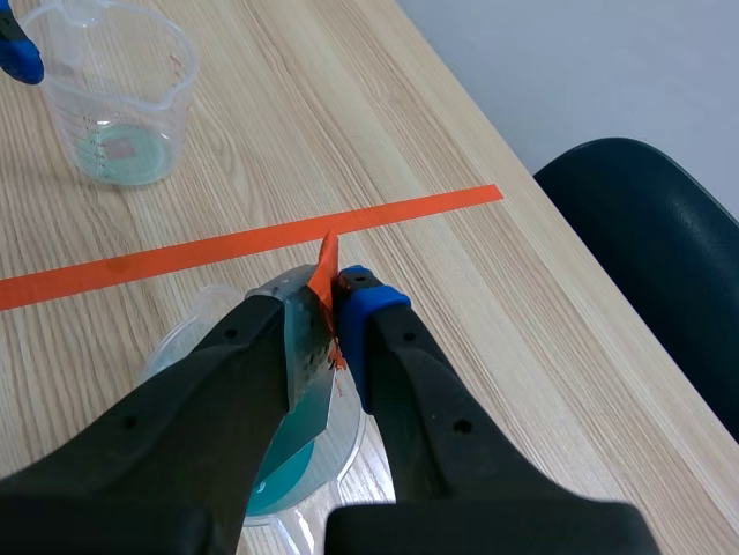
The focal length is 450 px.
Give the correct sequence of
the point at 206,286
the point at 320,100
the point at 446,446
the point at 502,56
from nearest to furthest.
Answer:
the point at 446,446 → the point at 206,286 → the point at 320,100 → the point at 502,56

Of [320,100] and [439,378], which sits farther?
[320,100]

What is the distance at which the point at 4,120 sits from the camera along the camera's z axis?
308 millimetres

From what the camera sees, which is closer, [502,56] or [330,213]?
[330,213]

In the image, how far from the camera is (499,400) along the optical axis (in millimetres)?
333

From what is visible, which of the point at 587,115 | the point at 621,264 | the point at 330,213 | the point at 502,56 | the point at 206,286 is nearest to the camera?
the point at 206,286

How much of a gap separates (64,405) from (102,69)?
238 mm

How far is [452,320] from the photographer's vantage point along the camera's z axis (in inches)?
14.02

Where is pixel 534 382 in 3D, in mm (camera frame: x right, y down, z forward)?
(123, 84, 354)

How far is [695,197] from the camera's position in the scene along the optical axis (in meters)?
0.47

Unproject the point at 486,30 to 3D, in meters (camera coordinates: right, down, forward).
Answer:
(0.212, -0.470, 0.863)

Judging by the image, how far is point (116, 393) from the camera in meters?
0.25

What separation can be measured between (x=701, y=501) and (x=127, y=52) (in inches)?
21.40

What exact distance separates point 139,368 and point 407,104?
1.226ft

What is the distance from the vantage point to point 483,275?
1.295 ft

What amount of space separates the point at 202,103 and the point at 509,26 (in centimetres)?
69.5

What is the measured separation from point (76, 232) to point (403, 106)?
1.097 feet

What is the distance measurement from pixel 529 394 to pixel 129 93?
383mm

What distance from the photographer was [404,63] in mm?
533

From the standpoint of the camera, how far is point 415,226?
396mm

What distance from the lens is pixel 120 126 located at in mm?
258

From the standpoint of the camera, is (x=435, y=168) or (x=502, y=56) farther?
(x=502, y=56)

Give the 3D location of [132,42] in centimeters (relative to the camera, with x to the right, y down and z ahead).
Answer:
(-16.5, -15.7, 30.1)
